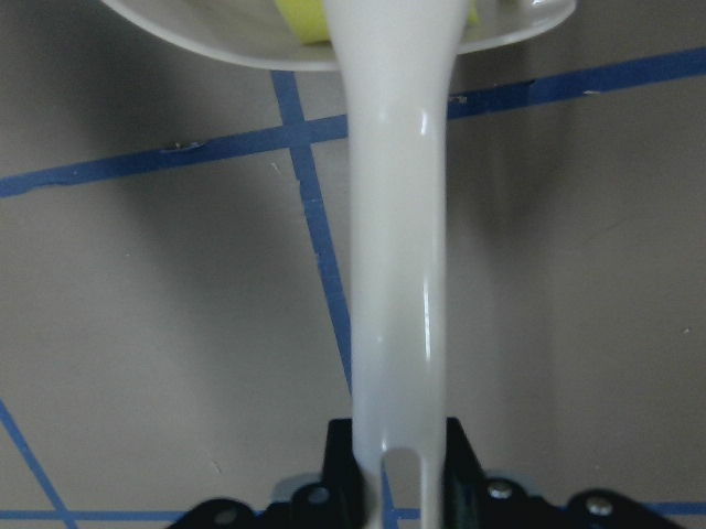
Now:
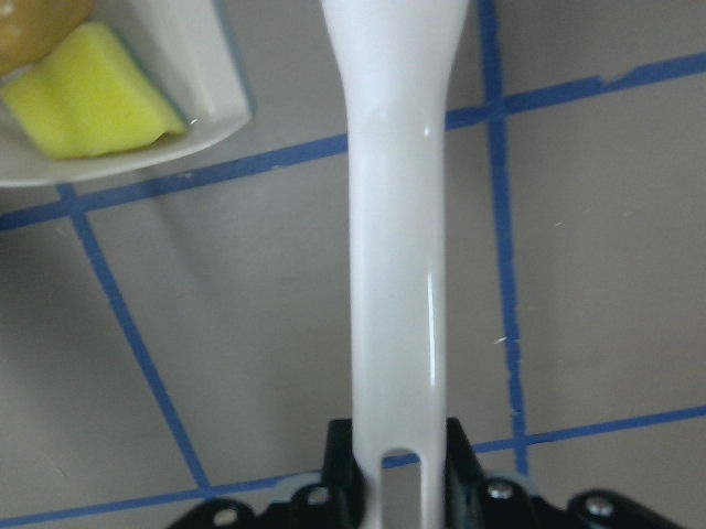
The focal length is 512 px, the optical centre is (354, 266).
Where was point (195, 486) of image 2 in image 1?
hidden
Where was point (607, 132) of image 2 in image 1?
out of view
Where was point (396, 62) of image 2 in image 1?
moved
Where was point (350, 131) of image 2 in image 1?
moved
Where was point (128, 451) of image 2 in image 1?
hidden
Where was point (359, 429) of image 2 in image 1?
moved
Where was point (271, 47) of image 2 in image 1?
out of view
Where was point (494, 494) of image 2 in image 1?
on the gripper
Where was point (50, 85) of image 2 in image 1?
out of view
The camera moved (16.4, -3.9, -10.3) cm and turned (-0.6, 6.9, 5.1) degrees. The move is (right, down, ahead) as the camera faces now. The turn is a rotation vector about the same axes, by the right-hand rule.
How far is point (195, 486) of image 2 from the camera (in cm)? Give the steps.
Same point in image 1: hidden, so can't triangulate
Estimated depth ≈ 42.7 cm
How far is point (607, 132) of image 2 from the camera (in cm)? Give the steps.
Same point in image 1: out of view, so can't triangulate
Estimated depth ≈ 29.7 cm
